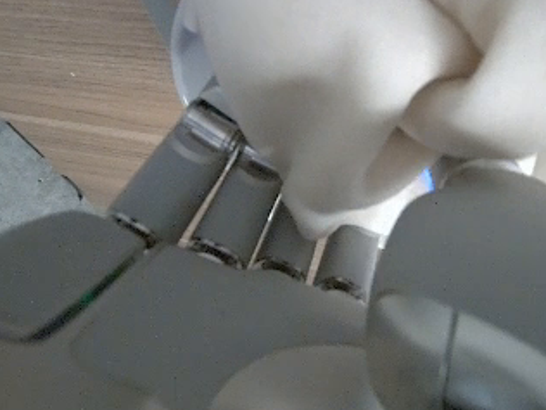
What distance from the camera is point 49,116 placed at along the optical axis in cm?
34.2

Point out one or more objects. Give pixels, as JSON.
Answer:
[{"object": "bunched cream cloth", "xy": [391, 63]}]

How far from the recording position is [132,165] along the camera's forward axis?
0.360 meters

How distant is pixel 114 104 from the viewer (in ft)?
0.958

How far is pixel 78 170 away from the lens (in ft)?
1.345

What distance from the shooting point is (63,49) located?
0.263 metres

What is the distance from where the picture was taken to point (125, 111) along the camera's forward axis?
29.4cm

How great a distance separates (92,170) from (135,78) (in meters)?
0.166

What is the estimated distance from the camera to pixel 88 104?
305mm

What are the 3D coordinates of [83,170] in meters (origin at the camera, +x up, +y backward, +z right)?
(0.033, -0.406, -0.173)

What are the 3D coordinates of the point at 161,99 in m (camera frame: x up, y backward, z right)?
(0.065, -0.266, -0.070)

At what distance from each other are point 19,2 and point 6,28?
0.033 m

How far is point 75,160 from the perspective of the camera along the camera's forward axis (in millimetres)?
393
